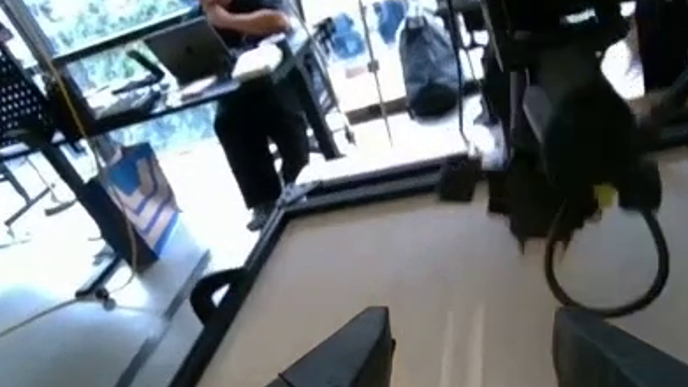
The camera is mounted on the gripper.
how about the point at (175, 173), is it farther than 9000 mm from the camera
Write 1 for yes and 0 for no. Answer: 0
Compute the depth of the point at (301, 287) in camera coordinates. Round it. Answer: Around 71 cm
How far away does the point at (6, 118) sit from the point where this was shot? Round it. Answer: Around 245 cm
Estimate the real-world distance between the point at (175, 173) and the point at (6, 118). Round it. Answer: Around 145 cm
